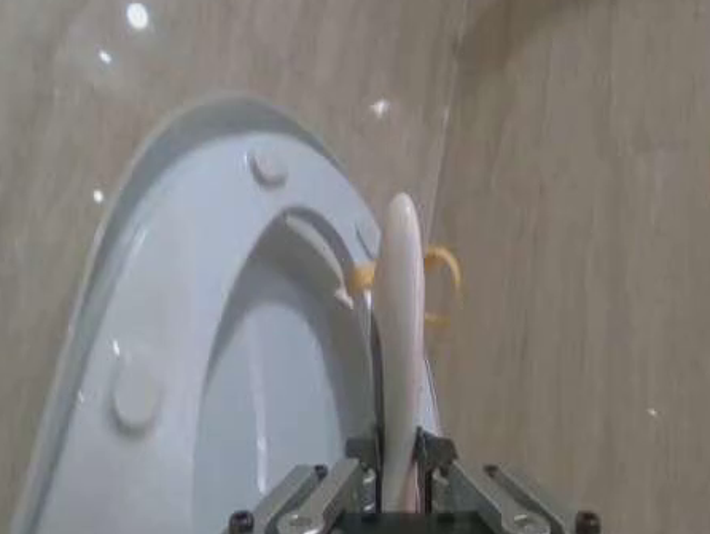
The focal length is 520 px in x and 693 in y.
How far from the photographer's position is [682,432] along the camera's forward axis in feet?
2.125

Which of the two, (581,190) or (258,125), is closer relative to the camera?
(258,125)

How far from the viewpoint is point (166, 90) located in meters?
0.741

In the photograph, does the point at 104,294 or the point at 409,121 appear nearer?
the point at 104,294

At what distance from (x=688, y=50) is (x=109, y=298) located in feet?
2.935

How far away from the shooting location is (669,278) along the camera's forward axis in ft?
2.379

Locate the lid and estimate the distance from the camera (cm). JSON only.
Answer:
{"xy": [166, 427], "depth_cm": 35.3}

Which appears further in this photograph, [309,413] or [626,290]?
[626,290]

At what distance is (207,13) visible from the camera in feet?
2.624

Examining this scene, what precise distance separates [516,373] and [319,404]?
0.441 meters

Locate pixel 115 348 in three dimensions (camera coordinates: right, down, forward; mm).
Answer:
(-157, 40, 343)

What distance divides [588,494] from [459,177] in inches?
22.30

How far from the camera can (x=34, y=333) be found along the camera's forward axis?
0.599m

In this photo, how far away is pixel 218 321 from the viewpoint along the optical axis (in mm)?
413

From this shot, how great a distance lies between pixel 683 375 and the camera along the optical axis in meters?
0.669

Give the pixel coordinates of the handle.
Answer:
(403, 332)

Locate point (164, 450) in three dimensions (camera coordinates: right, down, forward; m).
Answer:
(-0.128, 0.093, 0.348)

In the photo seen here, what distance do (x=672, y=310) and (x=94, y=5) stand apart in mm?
841

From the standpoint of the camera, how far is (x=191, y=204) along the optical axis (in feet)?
1.394
